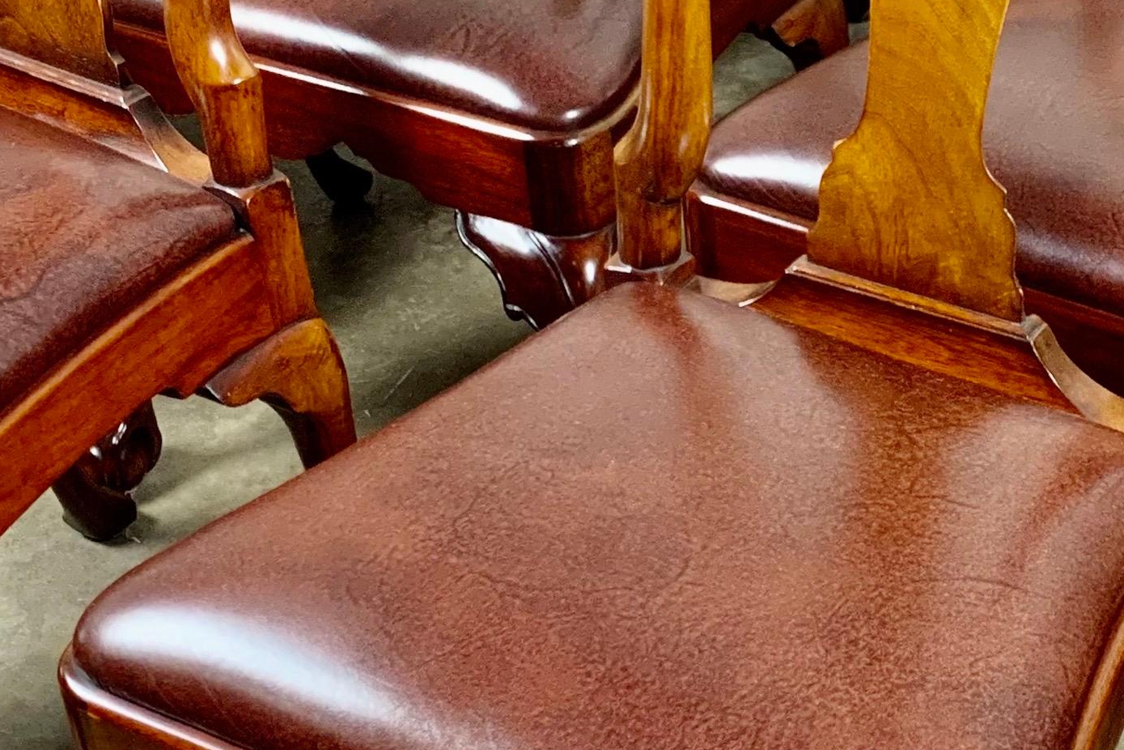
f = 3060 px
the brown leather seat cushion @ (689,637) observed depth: 1.354 metres
